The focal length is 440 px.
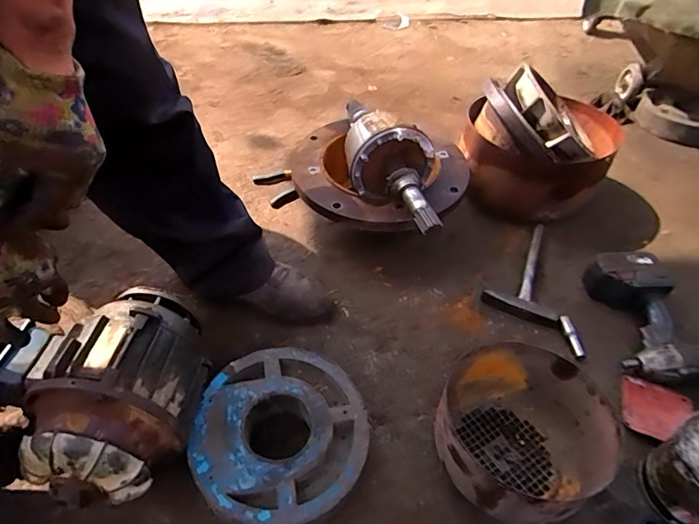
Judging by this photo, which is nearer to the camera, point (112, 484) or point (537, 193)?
point (112, 484)

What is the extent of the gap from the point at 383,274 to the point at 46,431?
614mm

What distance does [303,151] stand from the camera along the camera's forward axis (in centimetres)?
95.8

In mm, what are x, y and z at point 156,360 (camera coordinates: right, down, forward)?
(-245, 124, 544)

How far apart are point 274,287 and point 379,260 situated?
250mm

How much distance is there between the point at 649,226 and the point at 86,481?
3.796 ft

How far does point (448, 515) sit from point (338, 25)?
1896 mm

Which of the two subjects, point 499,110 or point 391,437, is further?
point 499,110

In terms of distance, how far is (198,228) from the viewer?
2.196ft

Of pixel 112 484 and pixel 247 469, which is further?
pixel 247 469

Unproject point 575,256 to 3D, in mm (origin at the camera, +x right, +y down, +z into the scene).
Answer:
(450, -11, 918)

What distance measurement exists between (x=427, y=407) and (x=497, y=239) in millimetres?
450

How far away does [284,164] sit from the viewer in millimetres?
1166

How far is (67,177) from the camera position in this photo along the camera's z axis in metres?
0.339

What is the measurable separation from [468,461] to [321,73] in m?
1.384

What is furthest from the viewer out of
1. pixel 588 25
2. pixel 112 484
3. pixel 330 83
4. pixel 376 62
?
pixel 588 25

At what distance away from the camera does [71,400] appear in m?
0.484

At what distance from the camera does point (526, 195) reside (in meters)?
0.946

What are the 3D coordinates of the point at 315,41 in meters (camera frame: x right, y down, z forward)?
(-0.142, -0.892, 1.777)

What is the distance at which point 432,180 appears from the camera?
891mm

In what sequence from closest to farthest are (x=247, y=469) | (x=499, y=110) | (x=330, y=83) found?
1. (x=247, y=469)
2. (x=499, y=110)
3. (x=330, y=83)

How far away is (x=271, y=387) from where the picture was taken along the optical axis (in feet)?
2.088

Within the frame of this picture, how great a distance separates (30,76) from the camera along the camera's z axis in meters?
0.298
